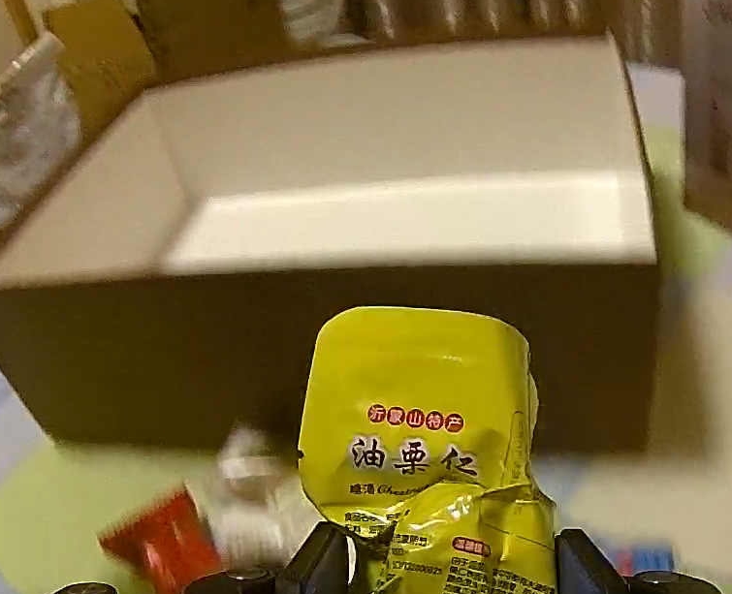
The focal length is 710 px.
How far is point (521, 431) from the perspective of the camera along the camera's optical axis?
132 millimetres

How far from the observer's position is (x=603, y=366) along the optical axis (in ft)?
0.916

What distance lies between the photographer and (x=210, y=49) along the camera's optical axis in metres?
1.350

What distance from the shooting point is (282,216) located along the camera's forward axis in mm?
538

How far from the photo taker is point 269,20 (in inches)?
58.81

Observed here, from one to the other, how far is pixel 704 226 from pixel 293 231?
28.2cm

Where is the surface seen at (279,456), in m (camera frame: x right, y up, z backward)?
(-0.041, -0.074, -0.331)

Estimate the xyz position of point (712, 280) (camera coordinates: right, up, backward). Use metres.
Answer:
(0.201, 0.013, -0.389)

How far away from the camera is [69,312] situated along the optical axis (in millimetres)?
324

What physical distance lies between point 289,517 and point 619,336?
0.158m

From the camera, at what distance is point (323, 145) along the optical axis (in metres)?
0.523

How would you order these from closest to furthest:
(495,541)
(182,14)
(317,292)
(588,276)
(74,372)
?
(495,541)
(588,276)
(317,292)
(74,372)
(182,14)

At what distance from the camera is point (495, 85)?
1.524ft

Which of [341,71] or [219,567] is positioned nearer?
[219,567]

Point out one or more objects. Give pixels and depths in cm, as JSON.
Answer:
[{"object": "crumpled yellow snack packet", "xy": [426, 467], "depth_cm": 13.0}]

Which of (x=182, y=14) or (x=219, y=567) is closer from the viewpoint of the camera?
(x=219, y=567)

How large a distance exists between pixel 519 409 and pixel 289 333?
0.181 m

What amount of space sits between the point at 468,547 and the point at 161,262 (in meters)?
0.451
